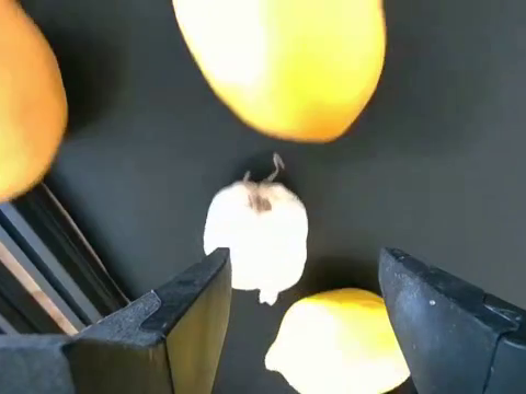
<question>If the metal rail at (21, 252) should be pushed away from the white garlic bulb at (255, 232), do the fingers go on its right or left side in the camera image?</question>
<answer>right</answer>
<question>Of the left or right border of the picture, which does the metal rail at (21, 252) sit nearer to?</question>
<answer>left</answer>
